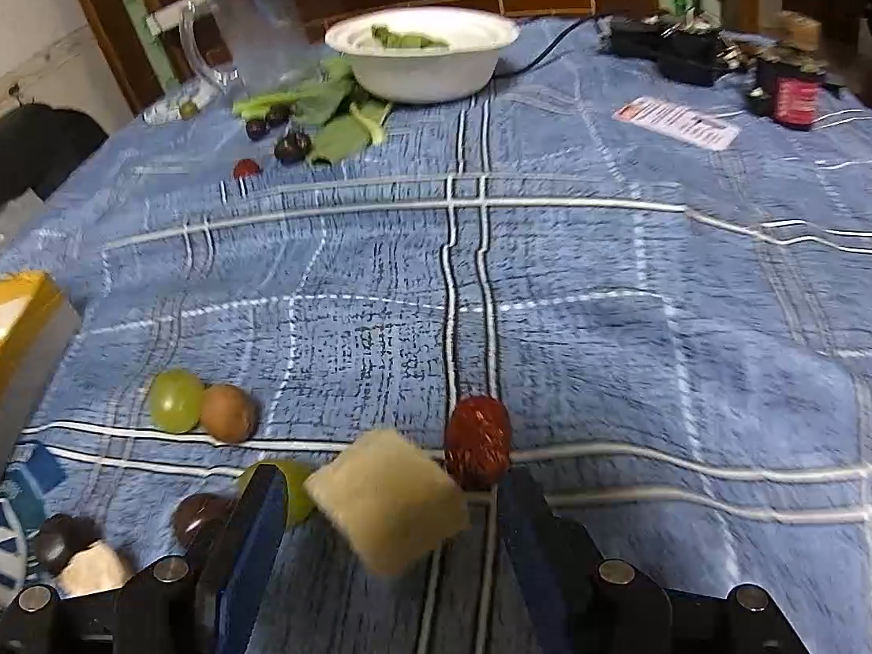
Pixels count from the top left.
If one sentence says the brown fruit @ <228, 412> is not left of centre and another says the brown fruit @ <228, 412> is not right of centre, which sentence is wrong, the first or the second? the first
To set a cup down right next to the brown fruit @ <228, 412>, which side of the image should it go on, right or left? left
